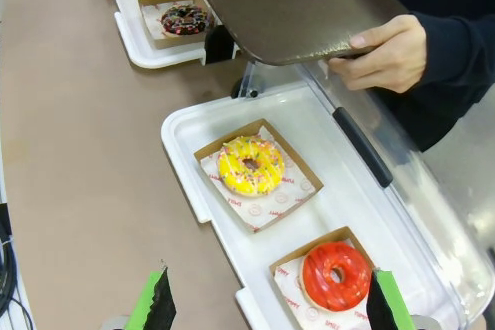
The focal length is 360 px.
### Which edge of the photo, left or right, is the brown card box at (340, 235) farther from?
left

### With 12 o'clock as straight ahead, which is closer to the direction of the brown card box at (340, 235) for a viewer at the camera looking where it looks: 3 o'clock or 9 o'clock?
3 o'clock

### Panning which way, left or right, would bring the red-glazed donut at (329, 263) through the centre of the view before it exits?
right

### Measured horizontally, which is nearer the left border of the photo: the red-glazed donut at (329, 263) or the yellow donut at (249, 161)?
the yellow donut

